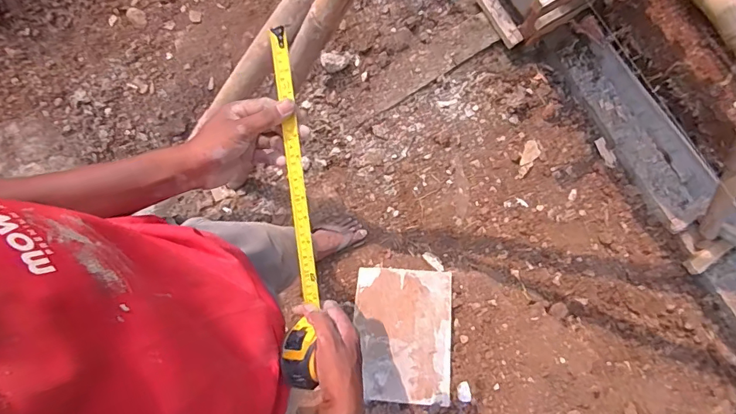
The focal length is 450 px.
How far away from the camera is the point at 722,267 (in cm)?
156.6

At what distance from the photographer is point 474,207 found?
158.6 cm

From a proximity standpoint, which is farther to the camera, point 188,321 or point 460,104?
point 460,104

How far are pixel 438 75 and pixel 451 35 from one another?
16.8 cm

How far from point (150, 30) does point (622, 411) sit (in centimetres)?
186.0

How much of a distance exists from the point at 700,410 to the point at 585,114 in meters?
1.085

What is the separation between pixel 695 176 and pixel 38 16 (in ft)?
7.487

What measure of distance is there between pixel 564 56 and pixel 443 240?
84.6 cm

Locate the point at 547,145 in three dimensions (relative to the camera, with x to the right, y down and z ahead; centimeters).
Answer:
(66.5, -22.7, 165.1)

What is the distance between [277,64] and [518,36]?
1.372 metres

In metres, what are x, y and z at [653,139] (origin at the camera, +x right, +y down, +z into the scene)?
(1.073, -0.252, 1.678)

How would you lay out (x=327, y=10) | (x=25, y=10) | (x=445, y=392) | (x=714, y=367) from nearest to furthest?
(x=327, y=10) → (x=445, y=392) → (x=25, y=10) → (x=714, y=367)

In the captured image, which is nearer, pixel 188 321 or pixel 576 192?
pixel 188 321

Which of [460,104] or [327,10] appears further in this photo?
[460,104]

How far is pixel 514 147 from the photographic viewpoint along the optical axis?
1.638 m

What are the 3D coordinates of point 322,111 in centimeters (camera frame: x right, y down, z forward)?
(-16.3, -34.4, 160.2)

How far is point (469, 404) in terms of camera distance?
1.221 meters

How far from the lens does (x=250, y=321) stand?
0.446 meters

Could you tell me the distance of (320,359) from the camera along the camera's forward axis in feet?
1.711

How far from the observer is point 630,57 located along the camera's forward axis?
1597 millimetres

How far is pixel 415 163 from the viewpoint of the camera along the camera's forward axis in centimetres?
162.0

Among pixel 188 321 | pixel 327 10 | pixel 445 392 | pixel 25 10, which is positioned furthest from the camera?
pixel 25 10

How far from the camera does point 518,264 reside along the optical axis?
1525mm
